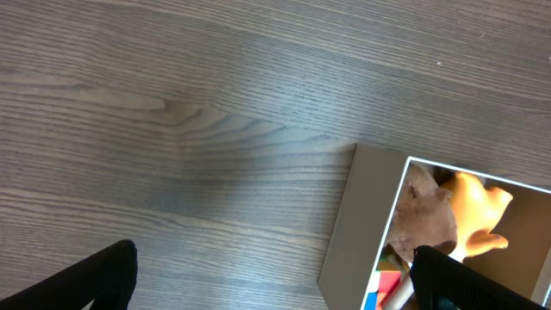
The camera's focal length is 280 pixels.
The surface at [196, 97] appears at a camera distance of 0.300 metres.
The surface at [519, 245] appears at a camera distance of 0.300 metres.
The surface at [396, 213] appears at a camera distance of 0.246 metres.
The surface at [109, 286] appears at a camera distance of 0.080 metres.
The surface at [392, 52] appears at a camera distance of 0.320 metres.
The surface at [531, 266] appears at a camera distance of 0.285 metres.
